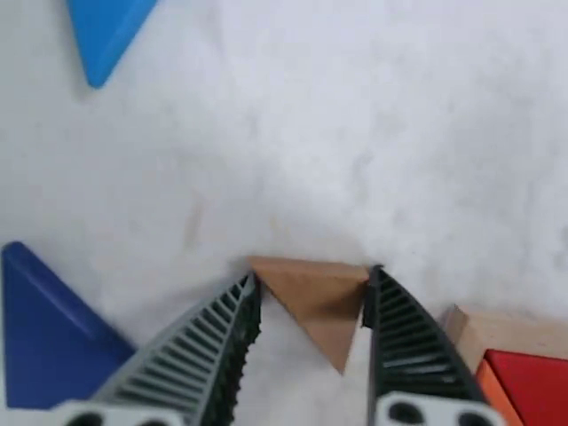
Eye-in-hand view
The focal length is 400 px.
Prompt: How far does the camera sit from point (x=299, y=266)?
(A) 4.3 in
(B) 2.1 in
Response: (A)

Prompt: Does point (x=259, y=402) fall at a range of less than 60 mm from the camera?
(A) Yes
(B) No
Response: (B)

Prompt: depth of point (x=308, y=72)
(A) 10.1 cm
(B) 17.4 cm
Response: (A)

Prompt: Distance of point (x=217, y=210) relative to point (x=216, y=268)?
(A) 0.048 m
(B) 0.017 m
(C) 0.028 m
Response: (B)

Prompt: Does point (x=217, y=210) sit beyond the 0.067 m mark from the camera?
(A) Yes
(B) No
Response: (A)

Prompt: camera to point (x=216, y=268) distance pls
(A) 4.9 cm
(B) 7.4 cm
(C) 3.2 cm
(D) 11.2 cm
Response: (D)

